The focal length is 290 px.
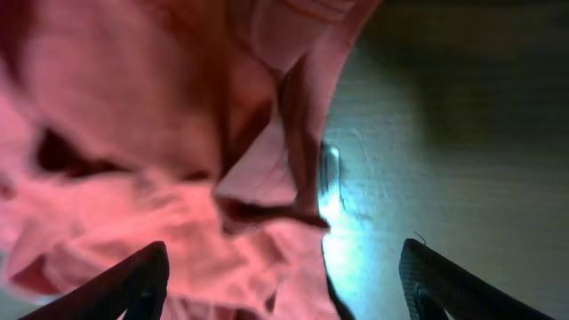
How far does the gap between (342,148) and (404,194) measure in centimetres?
3.5

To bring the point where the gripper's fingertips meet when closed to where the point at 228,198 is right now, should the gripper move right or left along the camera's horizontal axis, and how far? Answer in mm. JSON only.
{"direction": "left", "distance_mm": 26}

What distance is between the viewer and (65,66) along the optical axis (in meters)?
0.135

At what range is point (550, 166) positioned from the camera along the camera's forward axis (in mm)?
111

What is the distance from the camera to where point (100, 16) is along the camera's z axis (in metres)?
0.125

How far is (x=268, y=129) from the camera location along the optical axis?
0.422 feet

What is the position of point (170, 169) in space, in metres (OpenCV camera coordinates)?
(-0.054, 0.005, 0.141)

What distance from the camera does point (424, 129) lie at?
0.118 m

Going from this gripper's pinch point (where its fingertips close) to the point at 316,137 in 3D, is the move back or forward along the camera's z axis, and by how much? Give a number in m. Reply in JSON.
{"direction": "forward", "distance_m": 0.034}

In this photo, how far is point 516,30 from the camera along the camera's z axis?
0.099 m

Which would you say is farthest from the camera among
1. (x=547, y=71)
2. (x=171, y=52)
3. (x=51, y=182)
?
(x=51, y=182)

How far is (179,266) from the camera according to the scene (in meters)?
0.160

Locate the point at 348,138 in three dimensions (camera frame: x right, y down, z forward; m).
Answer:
(0.029, -0.009, 0.127)

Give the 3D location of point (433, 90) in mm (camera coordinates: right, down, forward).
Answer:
(59, -27, 112)

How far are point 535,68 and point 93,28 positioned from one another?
0.583 ft

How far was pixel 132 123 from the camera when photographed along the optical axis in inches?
5.45

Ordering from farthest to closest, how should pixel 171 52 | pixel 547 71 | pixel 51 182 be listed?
pixel 51 182, pixel 171 52, pixel 547 71

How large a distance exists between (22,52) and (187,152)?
9.1 cm

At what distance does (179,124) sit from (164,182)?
3.1 centimetres

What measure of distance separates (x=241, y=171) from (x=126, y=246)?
0.297 ft

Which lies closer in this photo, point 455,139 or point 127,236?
point 455,139

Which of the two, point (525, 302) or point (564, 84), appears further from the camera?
point (525, 302)

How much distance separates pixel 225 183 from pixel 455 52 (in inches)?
4.27

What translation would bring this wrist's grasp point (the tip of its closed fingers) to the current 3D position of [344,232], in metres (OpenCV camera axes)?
(0.032, 0.002, 0.050)

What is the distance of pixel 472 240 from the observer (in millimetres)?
130

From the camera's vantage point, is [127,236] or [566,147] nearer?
[566,147]

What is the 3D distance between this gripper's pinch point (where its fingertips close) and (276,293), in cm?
7.9
